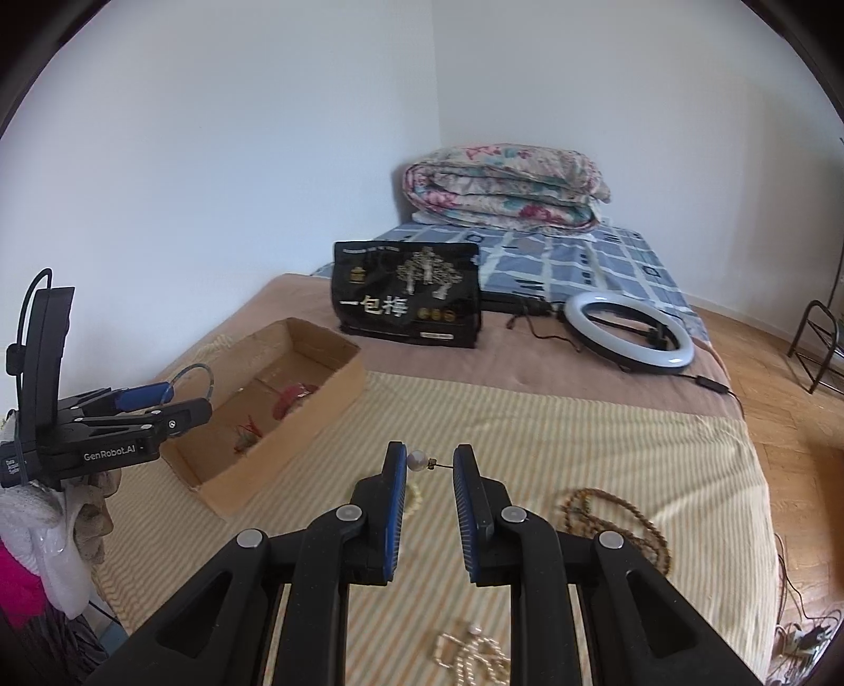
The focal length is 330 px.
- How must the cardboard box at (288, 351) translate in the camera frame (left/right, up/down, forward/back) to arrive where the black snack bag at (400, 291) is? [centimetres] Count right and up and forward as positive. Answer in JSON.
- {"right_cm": 17.6, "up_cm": 9.0, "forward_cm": 0.5}
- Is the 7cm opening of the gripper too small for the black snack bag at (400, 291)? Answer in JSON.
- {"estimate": true}
